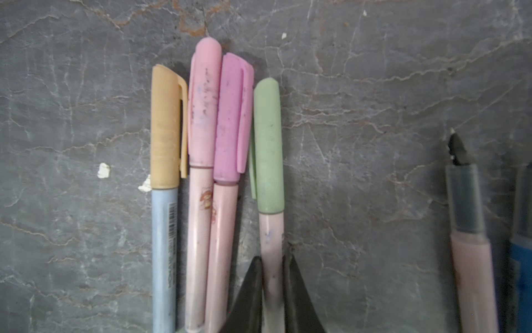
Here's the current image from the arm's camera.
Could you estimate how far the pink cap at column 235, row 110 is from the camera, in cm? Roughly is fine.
9 cm.
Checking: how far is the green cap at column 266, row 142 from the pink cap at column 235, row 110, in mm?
21 mm.
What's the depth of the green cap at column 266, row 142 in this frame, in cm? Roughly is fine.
8 cm.
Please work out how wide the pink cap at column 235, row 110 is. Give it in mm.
16 mm.
